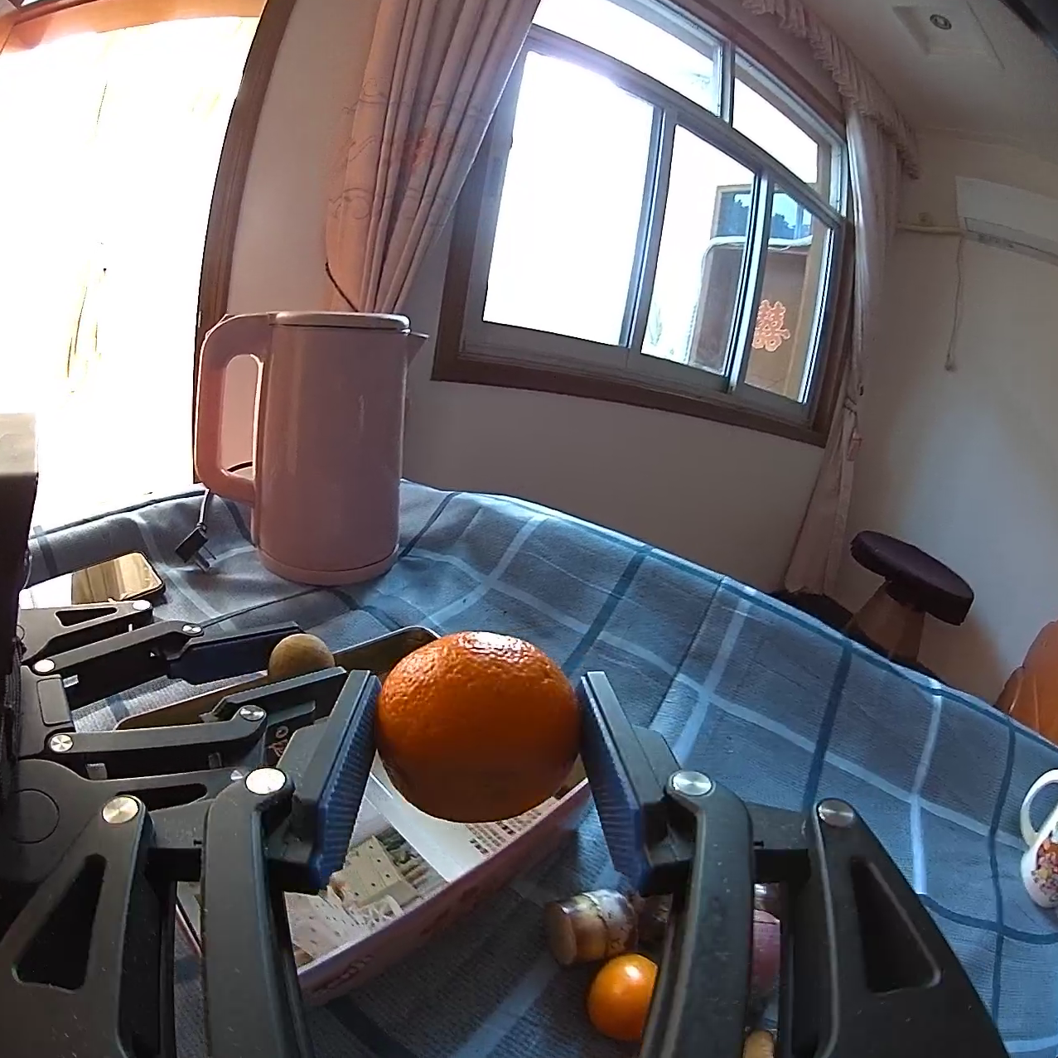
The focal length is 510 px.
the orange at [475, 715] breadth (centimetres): 4.3
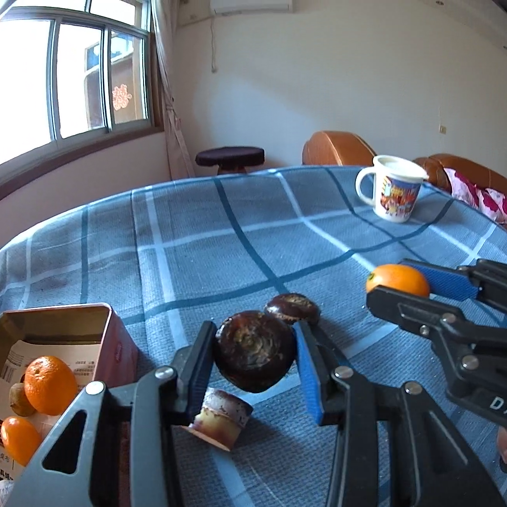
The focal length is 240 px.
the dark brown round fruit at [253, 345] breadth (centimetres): 3.7
